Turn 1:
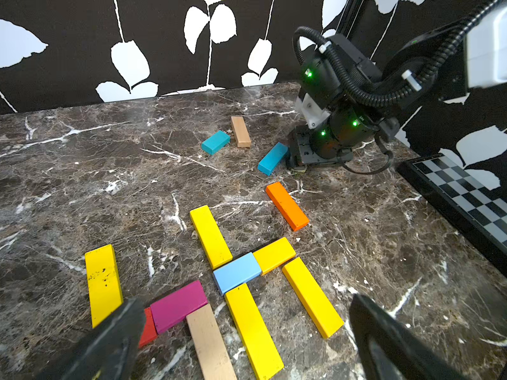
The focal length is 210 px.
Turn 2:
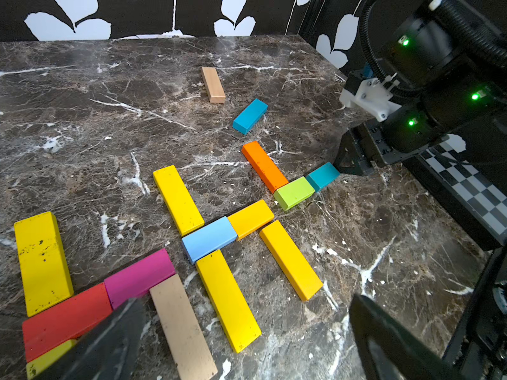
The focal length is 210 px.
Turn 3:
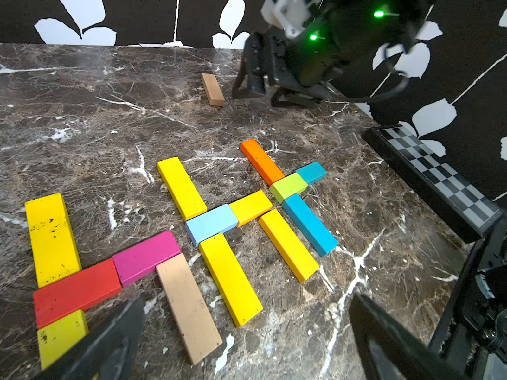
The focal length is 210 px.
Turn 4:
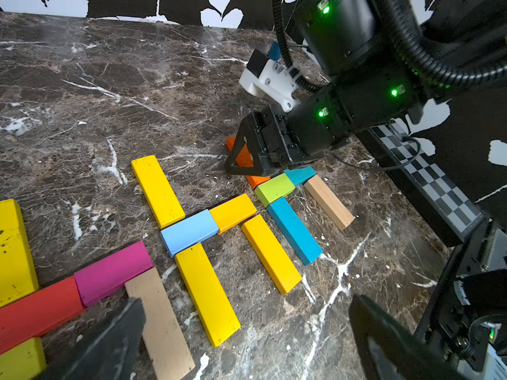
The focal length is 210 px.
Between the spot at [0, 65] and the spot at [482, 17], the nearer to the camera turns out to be the spot at [482, 17].
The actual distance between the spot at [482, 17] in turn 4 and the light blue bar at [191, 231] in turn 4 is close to 28 cm.
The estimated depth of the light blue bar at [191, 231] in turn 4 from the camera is 24 cm.
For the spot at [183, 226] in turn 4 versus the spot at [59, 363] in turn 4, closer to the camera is the spot at [59, 363] in turn 4.
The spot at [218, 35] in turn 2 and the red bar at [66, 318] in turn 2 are 66 cm apart.
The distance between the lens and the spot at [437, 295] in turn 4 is 35 cm.
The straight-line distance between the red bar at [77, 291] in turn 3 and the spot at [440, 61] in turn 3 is 82 cm.
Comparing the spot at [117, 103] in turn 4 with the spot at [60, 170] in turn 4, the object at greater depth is the spot at [117, 103] in turn 4.
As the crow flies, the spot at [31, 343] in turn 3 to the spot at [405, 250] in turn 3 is 47 cm.
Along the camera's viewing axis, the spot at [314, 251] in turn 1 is 35 cm out.
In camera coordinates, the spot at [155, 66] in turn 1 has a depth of 51 cm.
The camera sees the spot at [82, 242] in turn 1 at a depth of 28 cm.
